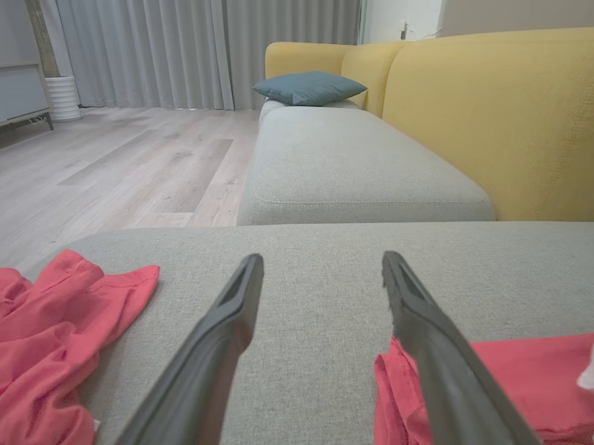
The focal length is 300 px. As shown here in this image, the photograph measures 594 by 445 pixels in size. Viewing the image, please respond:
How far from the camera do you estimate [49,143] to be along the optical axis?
7.256 feet

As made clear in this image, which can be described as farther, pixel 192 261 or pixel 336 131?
pixel 336 131

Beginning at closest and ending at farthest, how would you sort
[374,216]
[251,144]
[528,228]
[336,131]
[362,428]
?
[362,428] < [528,228] < [374,216] < [336,131] < [251,144]

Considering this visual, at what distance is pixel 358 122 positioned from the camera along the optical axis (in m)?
1.206

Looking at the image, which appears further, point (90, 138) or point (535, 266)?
point (90, 138)

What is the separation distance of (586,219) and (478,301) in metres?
0.528

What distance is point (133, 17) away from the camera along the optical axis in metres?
3.170

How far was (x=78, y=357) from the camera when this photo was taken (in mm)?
202

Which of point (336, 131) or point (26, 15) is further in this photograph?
point (26, 15)

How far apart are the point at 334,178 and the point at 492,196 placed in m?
0.396

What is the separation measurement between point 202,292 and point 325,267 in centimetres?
13.0

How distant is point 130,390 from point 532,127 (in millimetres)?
770

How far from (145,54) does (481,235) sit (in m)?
3.893

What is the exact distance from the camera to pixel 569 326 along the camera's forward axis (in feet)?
0.801

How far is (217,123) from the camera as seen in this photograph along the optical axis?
2898mm

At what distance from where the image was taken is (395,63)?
137.6cm

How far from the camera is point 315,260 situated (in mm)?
349

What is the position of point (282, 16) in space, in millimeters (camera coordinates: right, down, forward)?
(-147, -2150, 3222)

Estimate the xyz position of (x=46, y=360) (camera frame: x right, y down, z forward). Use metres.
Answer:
(-0.157, 0.086, 0.191)

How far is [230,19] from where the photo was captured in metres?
3.216

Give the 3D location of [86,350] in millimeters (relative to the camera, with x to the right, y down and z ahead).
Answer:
(-143, 87, 209)

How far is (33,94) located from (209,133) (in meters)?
1.301

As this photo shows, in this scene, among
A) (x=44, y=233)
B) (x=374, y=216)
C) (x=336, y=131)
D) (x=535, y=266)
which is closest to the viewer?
(x=535, y=266)
